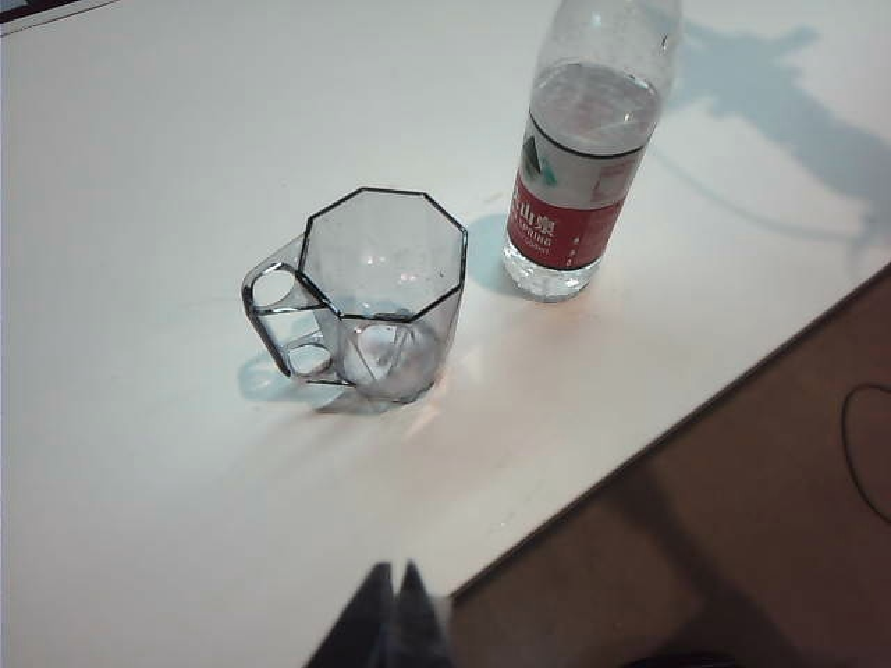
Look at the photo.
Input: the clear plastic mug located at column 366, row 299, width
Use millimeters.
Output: 97mm
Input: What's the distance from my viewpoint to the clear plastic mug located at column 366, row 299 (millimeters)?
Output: 366mm
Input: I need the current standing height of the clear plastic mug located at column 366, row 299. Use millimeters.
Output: 101mm
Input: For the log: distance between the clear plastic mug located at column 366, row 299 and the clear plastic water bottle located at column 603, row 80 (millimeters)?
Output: 172mm
